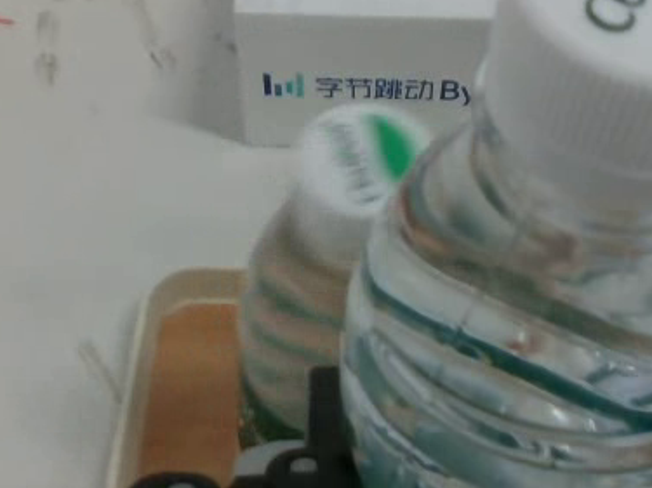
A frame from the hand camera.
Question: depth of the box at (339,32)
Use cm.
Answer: 43.3 centimeters

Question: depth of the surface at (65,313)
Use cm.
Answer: 43.4 centimeters

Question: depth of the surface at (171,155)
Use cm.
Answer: 48.7 centimeters

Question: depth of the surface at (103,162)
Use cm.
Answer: 48.5 centimeters

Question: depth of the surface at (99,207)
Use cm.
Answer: 46.9 centimeters

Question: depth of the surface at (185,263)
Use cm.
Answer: 45.0 centimeters

